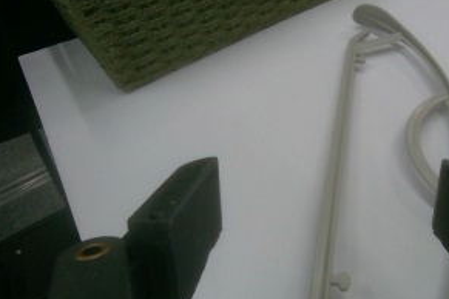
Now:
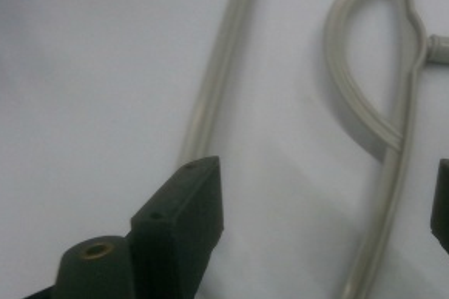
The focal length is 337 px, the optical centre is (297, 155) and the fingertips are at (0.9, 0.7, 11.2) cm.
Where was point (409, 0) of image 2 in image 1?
out of view
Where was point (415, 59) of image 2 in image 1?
out of view
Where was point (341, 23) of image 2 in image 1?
[416, 131]
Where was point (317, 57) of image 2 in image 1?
[400, 153]
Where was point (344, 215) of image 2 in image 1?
[436, 262]
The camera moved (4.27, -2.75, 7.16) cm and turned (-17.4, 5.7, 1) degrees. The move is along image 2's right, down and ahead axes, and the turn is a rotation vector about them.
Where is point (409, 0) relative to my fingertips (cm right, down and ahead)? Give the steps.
Match in image 1: out of view, so can't triangulate
Depth by eye ≈ 18.8 cm
Right of the camera = (x - centre x) × depth / focal length = (409 - 297) × 18.8 / 337 = 6.2 cm
Down from the camera = (y - centre y) × depth / focal length = (0 - 155) × 18.8 / 337 = -8.6 cm
From the fingertips = (right, down, depth) - fingertips = (6.2, -8.6, 18.8) - (0.9, 0.7, 11.2) = (5.3, -9.3, 7.6) cm
If I closed now, would that point be between the fingertips? no
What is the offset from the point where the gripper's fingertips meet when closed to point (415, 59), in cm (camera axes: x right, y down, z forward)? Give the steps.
Match in image 1: out of view, so can't triangulate
Depth by eye ≈ 16.9 cm
Right of the camera = (x - centre x) × depth / focal length = (415 - 297) × 16.9 / 337 = 5.9 cm
Down from the camera = (y - centre y) × depth / focal length = (59 - 155) × 16.9 / 337 = -4.8 cm
From the fingertips = (right, down, depth) - fingertips = (5.9, -4.8, 16.9) - (0.9, 0.7, 11.2) = (5.0, -5.5, 5.7) cm
If I closed now, would that point be between the fingertips? no
